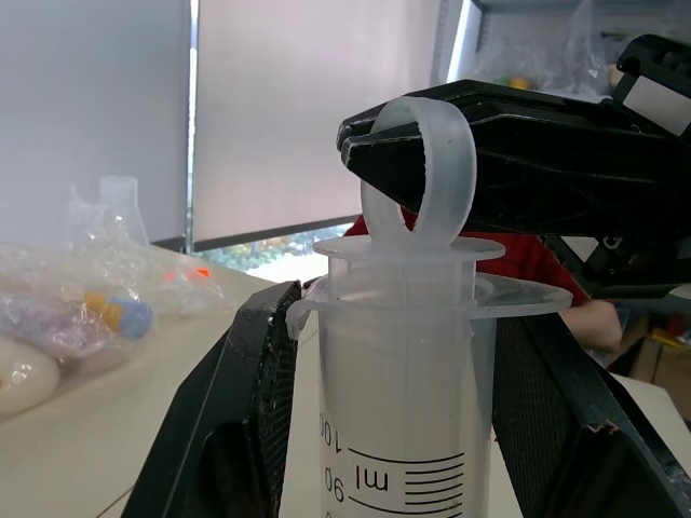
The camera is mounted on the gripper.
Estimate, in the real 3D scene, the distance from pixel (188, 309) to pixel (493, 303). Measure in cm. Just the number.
43.2

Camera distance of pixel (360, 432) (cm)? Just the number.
8.2

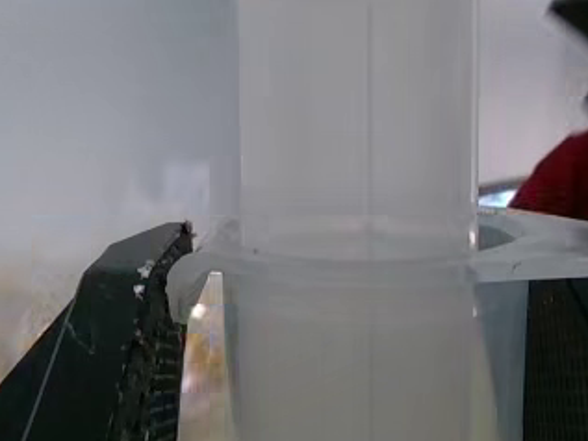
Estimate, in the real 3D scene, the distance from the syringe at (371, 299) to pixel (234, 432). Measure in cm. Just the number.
2.6

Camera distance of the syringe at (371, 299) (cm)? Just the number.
7.7

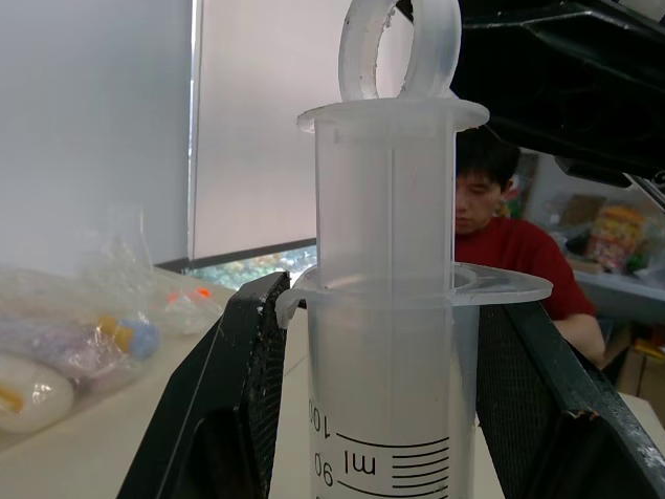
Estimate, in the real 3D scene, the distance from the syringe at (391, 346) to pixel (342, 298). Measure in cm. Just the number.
1.2

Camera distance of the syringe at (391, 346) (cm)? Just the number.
7.5

